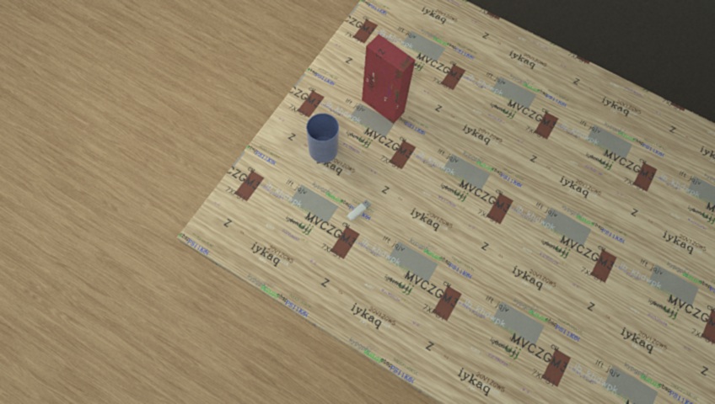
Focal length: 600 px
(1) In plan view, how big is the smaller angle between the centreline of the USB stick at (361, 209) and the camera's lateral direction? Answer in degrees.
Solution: 42
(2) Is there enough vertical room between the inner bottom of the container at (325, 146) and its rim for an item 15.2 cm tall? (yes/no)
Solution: No.
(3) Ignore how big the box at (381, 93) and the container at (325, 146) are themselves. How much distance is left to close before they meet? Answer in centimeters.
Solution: 10.2
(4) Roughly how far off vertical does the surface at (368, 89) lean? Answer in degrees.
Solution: 0
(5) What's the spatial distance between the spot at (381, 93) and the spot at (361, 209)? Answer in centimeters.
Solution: 21.8
